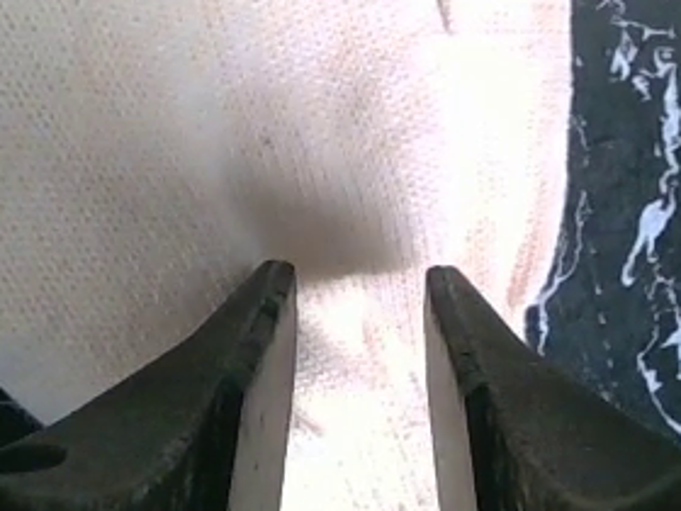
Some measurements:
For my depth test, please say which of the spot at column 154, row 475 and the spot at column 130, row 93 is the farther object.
the spot at column 130, row 93
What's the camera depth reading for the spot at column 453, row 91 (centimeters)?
16.0 centimetres
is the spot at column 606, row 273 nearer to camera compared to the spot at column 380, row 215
no
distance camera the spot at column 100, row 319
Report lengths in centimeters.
14.0 centimetres
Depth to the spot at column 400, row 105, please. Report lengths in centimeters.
15.5 centimetres
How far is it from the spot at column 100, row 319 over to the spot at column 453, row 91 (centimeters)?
6.8 centimetres
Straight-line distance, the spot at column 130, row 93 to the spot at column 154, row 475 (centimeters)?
7.8 centimetres
